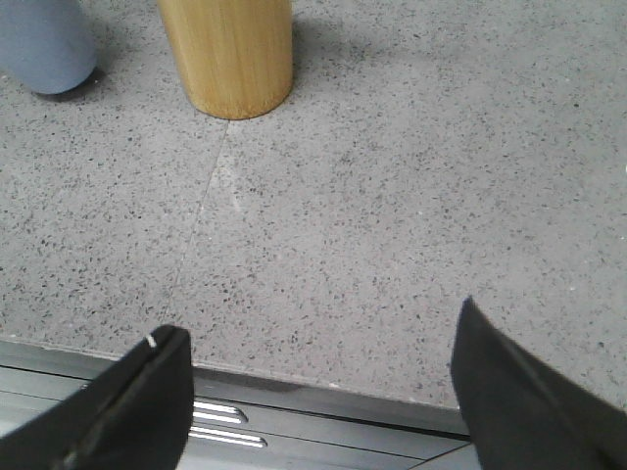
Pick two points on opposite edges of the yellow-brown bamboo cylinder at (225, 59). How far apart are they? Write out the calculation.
Real span ≈ 7.4 cm
Edge pixels: (175, 59), (291, 59)
Span in the image = 291 - 175 = 116 px
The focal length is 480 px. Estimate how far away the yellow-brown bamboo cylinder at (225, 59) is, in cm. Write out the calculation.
Distance from the camera = focal length × real span / span in the image = 480 × 7.4 / 116 = 30.6 cm
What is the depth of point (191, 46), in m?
0.29
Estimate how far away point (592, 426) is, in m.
0.07
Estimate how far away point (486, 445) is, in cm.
9.8
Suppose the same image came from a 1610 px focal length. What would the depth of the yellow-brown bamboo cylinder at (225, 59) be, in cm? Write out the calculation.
Distance from the camera = focal length × real span / span in the image = 1610 × 7.4 / 116 = 102.7 cm
